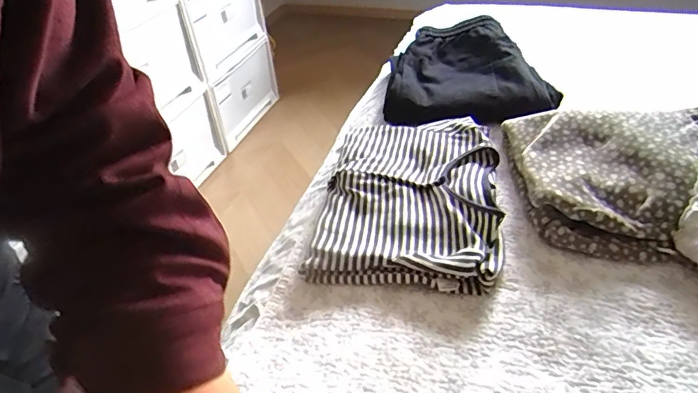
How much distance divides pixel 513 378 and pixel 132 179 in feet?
1.147

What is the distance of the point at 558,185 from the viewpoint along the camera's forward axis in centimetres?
52.6

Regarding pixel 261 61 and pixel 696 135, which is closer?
pixel 696 135

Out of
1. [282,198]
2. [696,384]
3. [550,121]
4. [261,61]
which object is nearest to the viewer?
[696,384]

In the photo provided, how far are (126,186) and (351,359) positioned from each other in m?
0.265

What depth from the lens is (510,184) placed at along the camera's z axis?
0.629 meters

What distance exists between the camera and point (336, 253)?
52.7 cm

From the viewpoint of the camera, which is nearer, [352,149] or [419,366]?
[419,366]

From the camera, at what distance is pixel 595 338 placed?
0.445m

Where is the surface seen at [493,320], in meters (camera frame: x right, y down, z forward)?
(0.143, 0.122, 0.466)

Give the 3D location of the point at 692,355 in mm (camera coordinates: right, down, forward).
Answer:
(315, 146, 426)

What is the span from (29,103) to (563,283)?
47.1 centimetres

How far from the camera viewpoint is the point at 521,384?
420mm

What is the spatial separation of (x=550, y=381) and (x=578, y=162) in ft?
0.882

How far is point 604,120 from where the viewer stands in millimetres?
595

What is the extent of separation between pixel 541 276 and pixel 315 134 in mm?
1405

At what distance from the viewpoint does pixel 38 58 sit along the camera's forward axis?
0.225 metres

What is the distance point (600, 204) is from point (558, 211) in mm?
45

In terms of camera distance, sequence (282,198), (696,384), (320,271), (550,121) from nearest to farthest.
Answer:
(696,384)
(320,271)
(550,121)
(282,198)

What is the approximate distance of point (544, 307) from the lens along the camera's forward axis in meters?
0.471

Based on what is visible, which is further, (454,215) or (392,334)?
(454,215)

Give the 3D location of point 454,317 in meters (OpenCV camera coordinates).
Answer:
(0.105, 0.120, 0.473)

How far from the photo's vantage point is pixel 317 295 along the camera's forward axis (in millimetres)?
519
